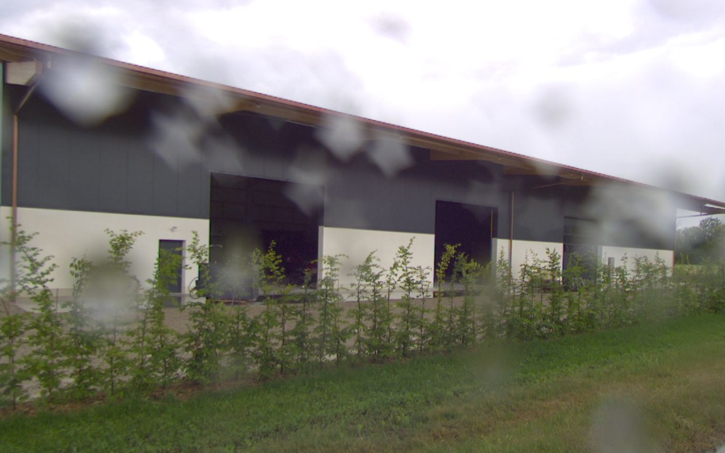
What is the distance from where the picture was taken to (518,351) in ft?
34.1

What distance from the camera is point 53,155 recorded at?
20836mm

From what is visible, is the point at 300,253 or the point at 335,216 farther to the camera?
the point at 300,253

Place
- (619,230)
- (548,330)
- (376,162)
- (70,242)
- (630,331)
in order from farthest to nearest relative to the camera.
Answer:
(619,230)
(376,162)
(70,242)
(630,331)
(548,330)

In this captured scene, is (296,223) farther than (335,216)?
Yes

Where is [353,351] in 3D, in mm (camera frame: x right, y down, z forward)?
(-143, 1878, 8840)

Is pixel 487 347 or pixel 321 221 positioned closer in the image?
pixel 487 347

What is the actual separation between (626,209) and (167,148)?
39357mm

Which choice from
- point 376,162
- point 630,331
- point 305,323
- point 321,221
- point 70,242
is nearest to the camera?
point 305,323

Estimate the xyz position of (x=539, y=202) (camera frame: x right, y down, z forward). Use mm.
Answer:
(12447, -1620, 40134)

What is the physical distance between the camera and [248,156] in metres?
25.8

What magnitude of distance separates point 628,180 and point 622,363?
31.7m

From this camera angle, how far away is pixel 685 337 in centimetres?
1324

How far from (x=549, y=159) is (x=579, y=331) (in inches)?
814

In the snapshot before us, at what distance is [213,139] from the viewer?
81.1ft

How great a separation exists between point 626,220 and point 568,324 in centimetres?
4020

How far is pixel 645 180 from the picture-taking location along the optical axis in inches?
1553

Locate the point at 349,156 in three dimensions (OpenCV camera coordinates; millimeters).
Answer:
(-642, -3438, 29428)

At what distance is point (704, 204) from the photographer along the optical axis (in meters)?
53.5

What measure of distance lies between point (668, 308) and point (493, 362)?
9.19 m

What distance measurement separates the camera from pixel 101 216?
2179 cm

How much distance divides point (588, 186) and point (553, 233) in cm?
592

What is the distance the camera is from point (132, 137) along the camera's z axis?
22.6 metres
